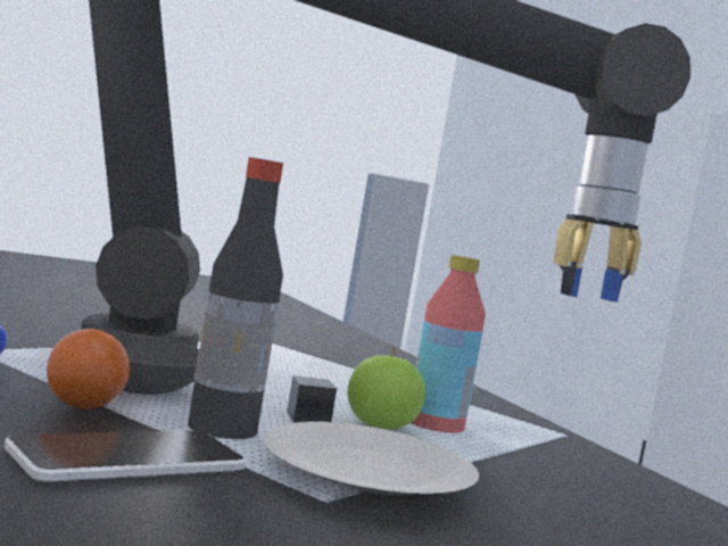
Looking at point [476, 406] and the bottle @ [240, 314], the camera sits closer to the bottle @ [240, 314].
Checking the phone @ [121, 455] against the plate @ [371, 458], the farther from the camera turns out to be the plate.
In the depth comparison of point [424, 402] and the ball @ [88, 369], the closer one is the ball @ [88, 369].
